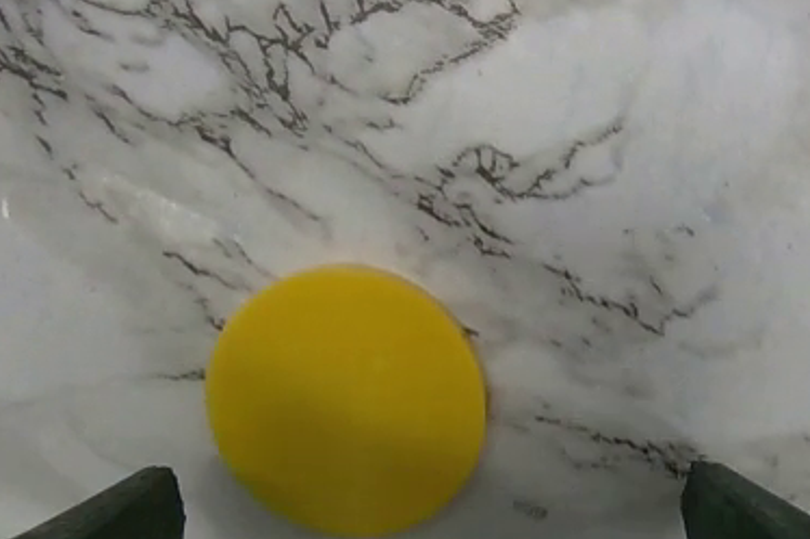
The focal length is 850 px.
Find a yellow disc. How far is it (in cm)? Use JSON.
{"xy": [343, 377], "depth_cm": 15.2}
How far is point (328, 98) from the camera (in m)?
0.14
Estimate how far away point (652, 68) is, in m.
0.13
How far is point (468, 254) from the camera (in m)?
0.14
